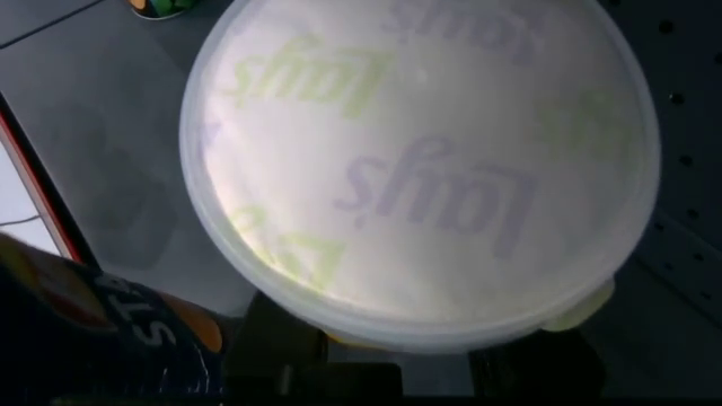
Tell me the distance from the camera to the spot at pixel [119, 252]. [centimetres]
Approx. 25.8 cm
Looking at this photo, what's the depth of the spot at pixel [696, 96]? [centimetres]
Approx. 17.1 cm
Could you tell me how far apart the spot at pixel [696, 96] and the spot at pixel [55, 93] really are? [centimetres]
Approx. 45.2 cm
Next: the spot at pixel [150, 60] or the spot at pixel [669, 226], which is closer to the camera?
The spot at pixel [669, 226]
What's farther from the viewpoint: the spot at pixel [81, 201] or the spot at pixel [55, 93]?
The spot at pixel [55, 93]
